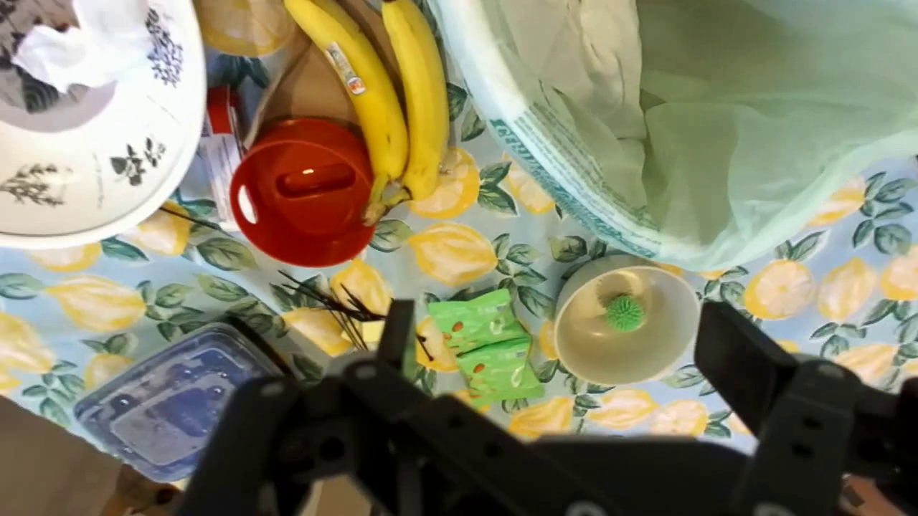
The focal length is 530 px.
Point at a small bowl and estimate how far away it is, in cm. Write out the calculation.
Pixel: (301, 183)
Endpoints: (298, 119), (304, 266)
Apparent span = √((304 - 298)² + (266 - 119)²) = 147 px
Real span ≈ 12.8 cm
Distance = focal length · real span / apparent span = 530 · 12.8 / 147 = 46.1 cm
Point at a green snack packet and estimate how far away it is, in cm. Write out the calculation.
Pixel: (476, 323)
Endpoints: (440, 330), (512, 311)
Apparent span = √((512 - 440)² + (330 - 311)²) = 74 px
Real span ≈ 8.1 cm
Distance = focal length · real span / apparent span = 530 · 8.1 / 74 = 58.0 cm
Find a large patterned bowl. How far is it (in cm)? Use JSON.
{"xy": [100, 142], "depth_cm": 45.7}
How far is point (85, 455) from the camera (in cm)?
124.0
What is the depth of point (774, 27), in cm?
34.9
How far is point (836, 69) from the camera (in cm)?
30.5
